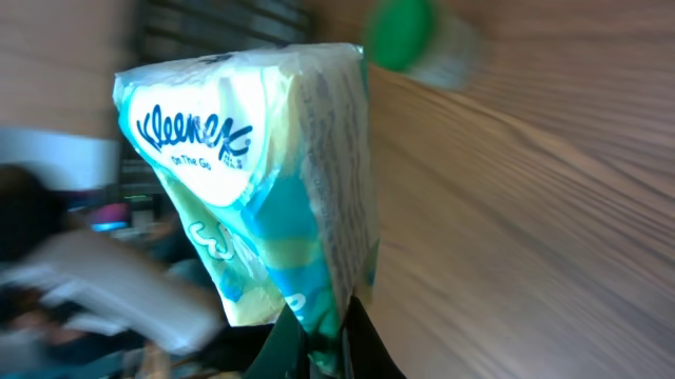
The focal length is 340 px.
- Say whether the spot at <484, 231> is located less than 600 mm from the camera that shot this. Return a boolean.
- True
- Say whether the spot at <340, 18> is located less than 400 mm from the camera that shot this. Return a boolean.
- False
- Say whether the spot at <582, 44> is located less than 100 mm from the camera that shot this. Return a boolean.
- False
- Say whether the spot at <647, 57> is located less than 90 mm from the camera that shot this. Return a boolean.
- False
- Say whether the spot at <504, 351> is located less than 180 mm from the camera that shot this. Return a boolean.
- False
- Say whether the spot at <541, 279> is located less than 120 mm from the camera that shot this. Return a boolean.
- False
